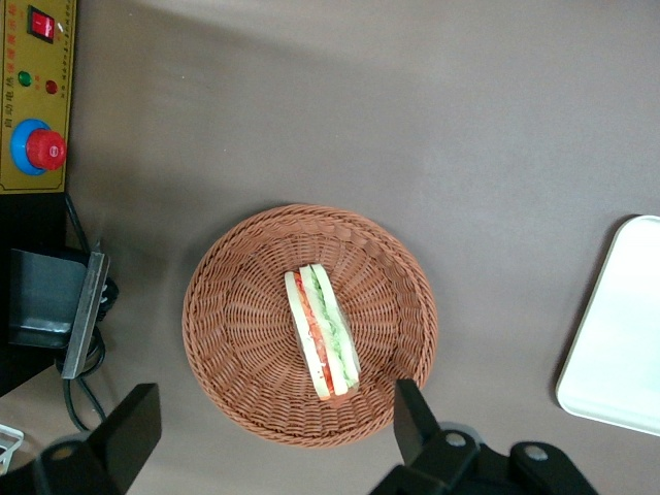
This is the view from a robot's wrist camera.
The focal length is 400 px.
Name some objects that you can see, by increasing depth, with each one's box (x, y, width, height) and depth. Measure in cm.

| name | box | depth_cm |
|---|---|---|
| yellow control box | [0, 0, 76, 194] | 40.4 |
| wrapped sandwich | [285, 264, 75, 143] | 41.1 |
| white tray | [557, 216, 103, 219] | 50.4 |
| brown wicker basket | [183, 205, 254, 243] | 50.7 |

